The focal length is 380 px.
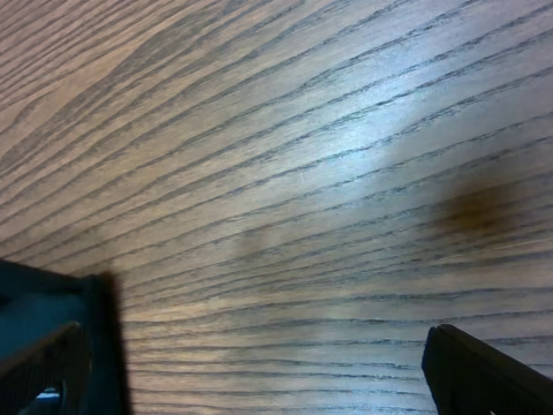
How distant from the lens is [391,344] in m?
0.145

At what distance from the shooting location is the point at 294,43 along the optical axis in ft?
0.464

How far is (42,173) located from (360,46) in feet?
0.560

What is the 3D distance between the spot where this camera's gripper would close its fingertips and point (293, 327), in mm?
65

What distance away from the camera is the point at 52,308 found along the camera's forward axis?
19.3 cm

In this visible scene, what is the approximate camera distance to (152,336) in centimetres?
18.3

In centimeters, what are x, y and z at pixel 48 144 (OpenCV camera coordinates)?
(-11.9, -3.3, 18.9)

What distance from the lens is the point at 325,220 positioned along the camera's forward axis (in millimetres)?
147

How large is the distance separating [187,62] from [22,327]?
6.90 inches

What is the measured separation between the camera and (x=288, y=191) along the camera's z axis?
150mm

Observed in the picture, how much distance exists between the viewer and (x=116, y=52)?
16.8 cm

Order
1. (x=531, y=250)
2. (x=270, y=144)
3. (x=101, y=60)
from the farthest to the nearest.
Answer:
(x=101, y=60)
(x=270, y=144)
(x=531, y=250)

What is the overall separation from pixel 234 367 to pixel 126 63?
0.482 feet

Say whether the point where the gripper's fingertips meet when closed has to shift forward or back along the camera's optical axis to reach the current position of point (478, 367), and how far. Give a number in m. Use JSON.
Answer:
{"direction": "back", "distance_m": 0.020}

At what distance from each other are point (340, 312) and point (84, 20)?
176 millimetres

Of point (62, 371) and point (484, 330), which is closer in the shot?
point (62, 371)

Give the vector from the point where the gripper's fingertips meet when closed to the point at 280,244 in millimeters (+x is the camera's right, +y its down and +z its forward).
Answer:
(7, -19, 59)

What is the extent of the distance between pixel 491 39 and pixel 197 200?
0.401 feet

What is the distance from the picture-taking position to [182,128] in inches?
6.36

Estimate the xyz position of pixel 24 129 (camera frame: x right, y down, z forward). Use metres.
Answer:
(-0.136, -0.042, 0.193)

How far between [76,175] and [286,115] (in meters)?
0.114

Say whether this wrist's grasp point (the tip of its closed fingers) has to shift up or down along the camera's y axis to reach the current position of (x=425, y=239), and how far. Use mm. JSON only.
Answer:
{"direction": "up", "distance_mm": 23}

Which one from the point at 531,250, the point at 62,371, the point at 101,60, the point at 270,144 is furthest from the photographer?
the point at 101,60

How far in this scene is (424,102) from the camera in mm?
130

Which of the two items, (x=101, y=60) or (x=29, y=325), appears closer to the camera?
(x=101, y=60)

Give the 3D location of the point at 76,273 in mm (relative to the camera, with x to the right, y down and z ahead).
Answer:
(-107, 35, 194)

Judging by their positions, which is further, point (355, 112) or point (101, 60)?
point (101, 60)
